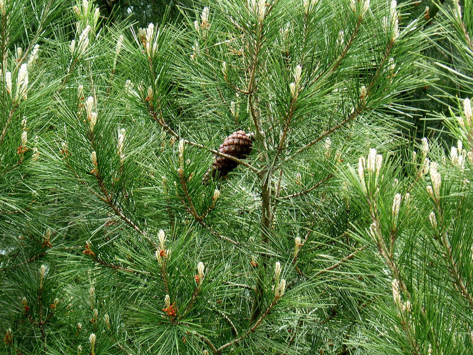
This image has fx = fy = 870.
Query: i need the depth for the pine twig at (194,144)
Measure in feet. Digits only.
Result: 4.2
Query: Which is the more faraway one, the spot at pixel (15,279) or the spot at pixel (151,86)?
Result: spot at pixel (15,279)
Query: Give me the depth of the pine branch at (355,109). Measure in feet. Digits only.
Result: 4.1
Query: So is the spot at pixel (25,151) further from the camera than 8 feet, would you say?
Result: No.
Query: Guess how far the spot at pixel (382,10) is from the lens. Measure in feet. Digits only.
Result: 4.2
